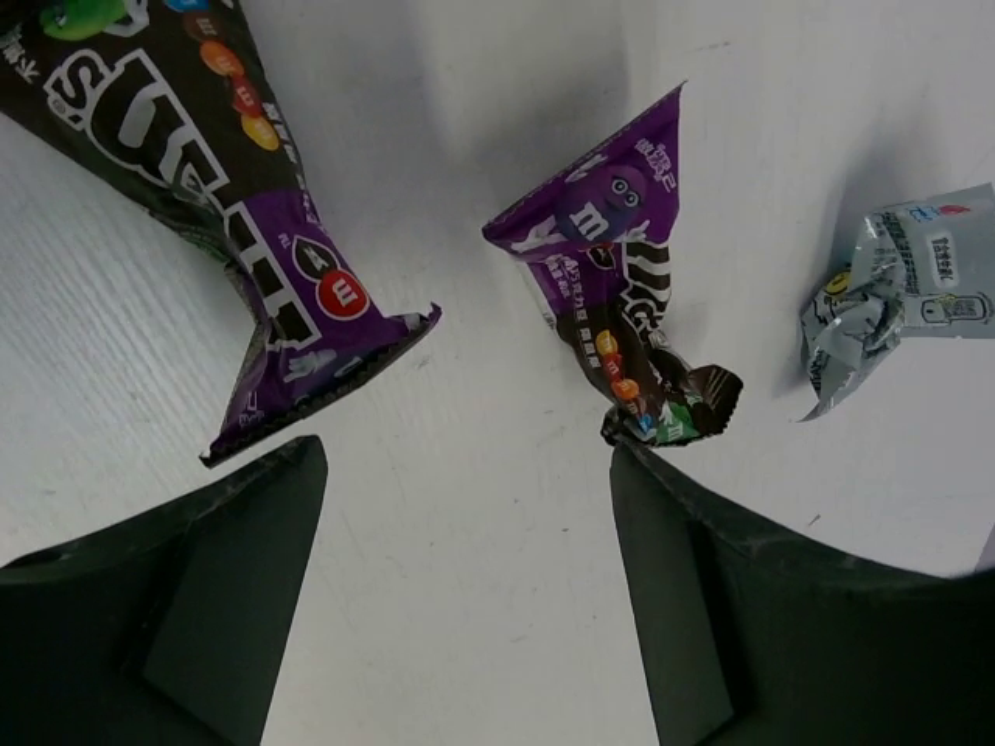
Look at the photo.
Prompt: Is the gripper currently to the right of the purple snack packet @ (588, 233), so that it must move left?
Response: no

Prompt: Project the fingertip-to-purple snack packet @ (588, 233) vector onto the approach axis: how long is it?
Response: 2.0 inches

